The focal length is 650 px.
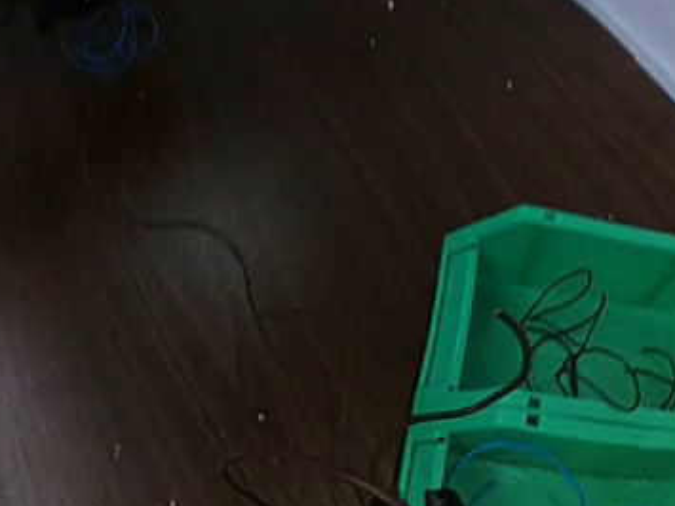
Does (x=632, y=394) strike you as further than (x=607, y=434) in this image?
Yes

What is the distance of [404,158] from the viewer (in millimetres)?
471

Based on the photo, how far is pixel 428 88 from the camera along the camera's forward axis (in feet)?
1.66

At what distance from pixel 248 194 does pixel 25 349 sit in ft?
0.62

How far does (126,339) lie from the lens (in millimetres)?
399

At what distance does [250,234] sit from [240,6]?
239 mm

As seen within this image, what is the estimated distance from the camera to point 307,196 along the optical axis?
45.3 centimetres

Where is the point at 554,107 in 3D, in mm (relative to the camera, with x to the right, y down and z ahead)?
(178, -118, 500)

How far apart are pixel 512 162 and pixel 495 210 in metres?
0.05

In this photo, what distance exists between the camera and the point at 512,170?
467mm

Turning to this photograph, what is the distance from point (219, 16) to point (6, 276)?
0.29m

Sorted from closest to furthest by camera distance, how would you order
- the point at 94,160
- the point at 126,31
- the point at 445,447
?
the point at 445,447 < the point at 94,160 < the point at 126,31

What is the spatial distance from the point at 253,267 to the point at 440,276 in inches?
4.85

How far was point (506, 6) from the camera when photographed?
56.1cm

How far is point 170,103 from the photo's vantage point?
1.624ft

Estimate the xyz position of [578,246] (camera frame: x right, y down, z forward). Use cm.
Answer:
(14.2, -0.2, 36.4)

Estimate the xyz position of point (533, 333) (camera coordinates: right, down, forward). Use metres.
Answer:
(0.125, 0.054, 0.402)

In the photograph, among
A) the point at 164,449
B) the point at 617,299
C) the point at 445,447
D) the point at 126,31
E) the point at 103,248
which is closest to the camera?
the point at 445,447

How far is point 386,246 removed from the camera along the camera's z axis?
43.5 cm

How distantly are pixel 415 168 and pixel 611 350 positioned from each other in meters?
0.19

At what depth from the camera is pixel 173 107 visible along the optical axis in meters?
0.49

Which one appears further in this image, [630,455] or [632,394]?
[632,394]

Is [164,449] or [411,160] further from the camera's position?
[411,160]
